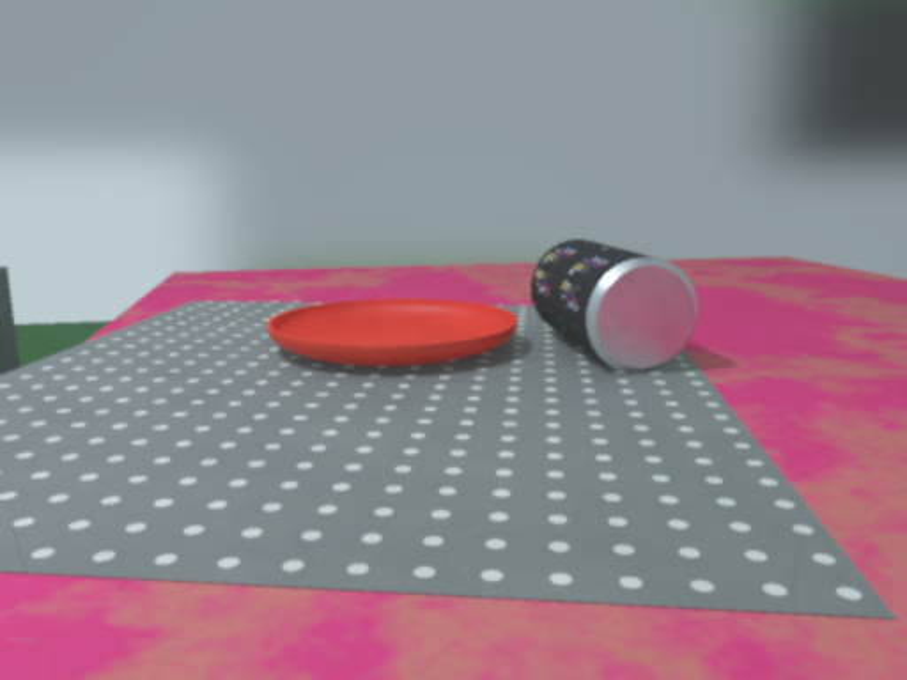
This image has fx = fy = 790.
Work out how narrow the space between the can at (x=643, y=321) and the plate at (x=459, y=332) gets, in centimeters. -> 1.9
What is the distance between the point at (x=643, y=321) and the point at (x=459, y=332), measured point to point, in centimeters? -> 15.2
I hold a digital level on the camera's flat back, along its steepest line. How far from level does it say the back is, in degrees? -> 78
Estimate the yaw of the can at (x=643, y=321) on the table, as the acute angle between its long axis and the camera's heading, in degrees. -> 10
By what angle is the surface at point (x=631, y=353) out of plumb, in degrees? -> 0
